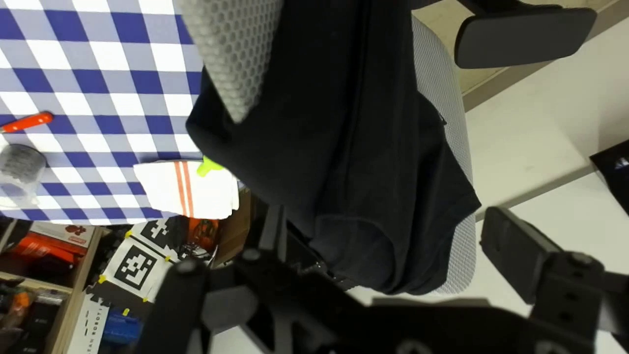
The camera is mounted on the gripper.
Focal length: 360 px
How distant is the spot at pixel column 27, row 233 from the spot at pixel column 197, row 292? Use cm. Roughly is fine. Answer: Approx. 195 cm
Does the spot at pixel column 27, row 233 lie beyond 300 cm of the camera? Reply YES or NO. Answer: NO
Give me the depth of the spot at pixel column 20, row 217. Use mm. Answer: Approx. 803 mm
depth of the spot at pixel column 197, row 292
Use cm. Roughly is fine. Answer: Approx. 10 cm
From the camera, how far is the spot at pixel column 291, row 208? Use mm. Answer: Approx. 200 mm
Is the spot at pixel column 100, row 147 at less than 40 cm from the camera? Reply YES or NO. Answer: NO
